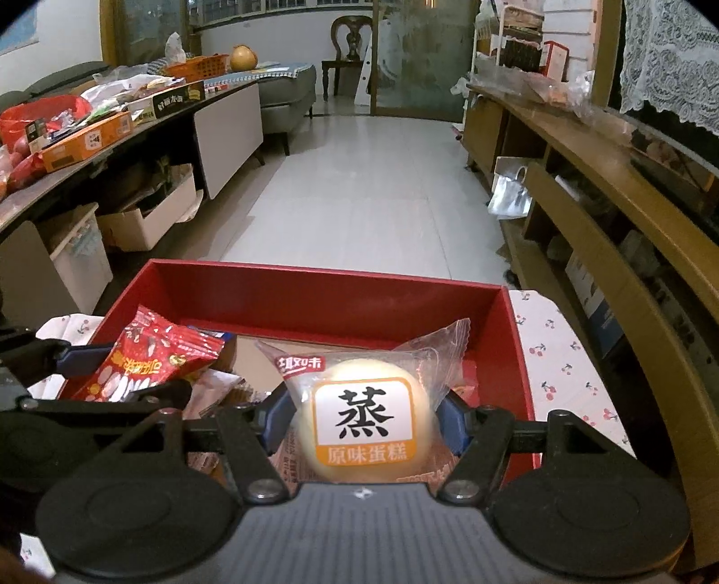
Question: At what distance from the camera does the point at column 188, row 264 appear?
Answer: 235 mm

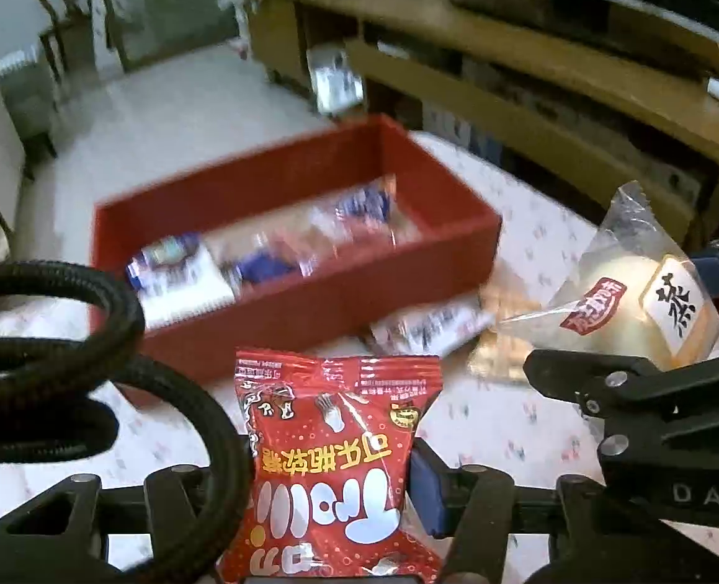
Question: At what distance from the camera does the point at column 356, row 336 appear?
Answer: 328 mm

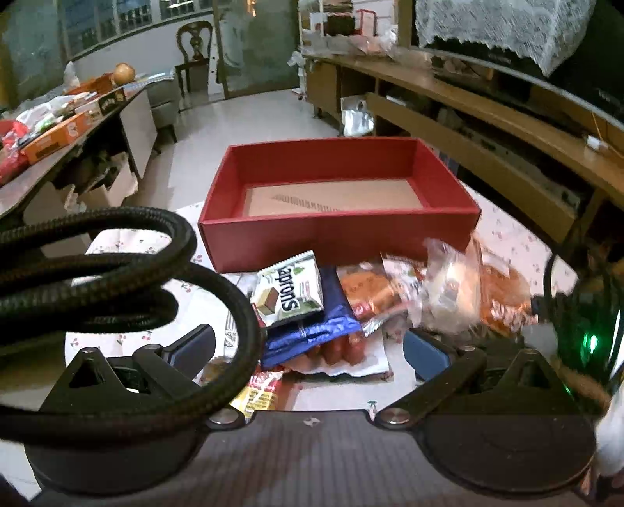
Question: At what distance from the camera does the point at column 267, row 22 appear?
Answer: 1940 mm

